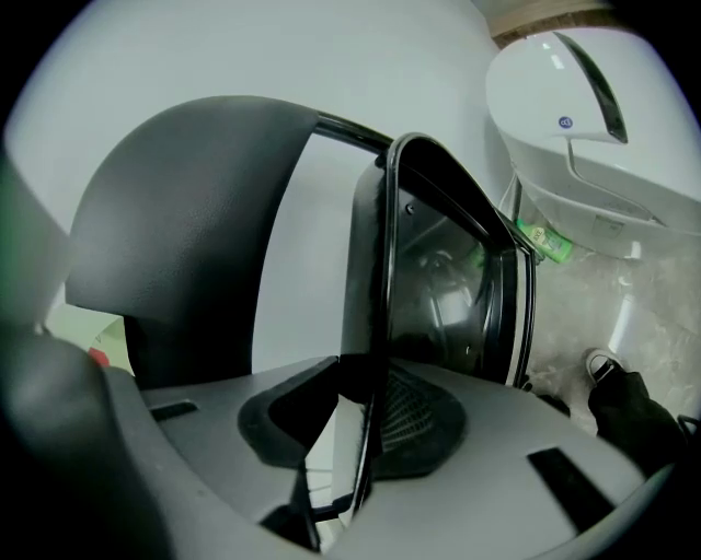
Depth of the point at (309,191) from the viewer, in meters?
0.218 meters
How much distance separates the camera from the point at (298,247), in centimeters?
22.7 centimeters
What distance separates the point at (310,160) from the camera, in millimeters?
207 millimeters
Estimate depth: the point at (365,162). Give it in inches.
9.3 inches
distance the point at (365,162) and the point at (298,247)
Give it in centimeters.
17.3 centimeters
